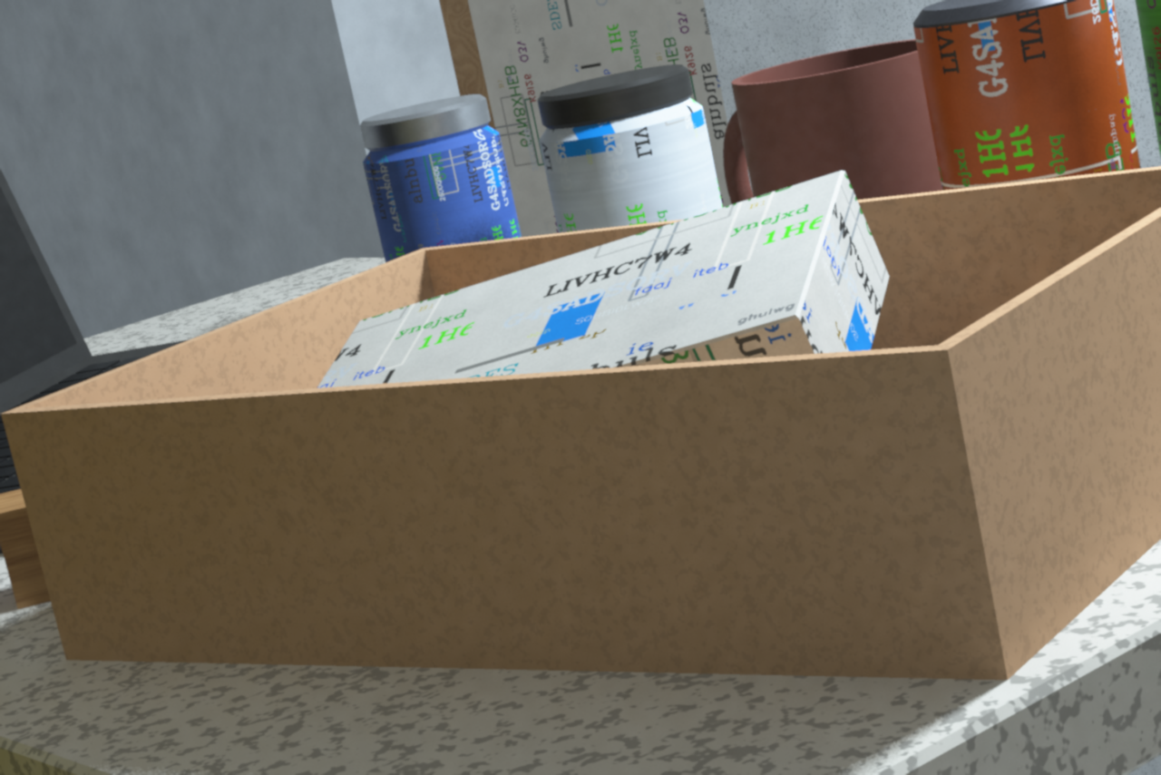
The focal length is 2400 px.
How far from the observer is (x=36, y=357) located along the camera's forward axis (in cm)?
114.4

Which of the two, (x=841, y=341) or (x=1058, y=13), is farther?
(x=1058, y=13)

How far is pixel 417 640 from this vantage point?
619 mm

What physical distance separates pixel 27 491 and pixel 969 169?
1.056 ft

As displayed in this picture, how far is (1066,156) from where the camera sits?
78.0cm

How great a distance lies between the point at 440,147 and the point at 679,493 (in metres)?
0.618

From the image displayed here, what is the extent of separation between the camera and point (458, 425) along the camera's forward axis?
59.1 centimetres

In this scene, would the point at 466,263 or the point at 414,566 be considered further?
the point at 466,263

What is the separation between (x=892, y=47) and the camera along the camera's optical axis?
954 millimetres

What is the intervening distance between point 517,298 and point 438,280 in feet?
0.486

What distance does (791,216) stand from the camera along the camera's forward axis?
65.7cm

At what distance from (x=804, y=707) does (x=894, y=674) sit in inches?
0.90

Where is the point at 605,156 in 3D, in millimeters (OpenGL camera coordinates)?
(11, 102, -1058)

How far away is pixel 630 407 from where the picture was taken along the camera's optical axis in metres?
0.560

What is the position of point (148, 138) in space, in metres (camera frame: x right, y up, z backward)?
(-0.389, 0.224, -2.164)

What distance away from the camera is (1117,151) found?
0.788 meters

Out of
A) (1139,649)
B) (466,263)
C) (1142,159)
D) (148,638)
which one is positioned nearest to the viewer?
(1139,649)
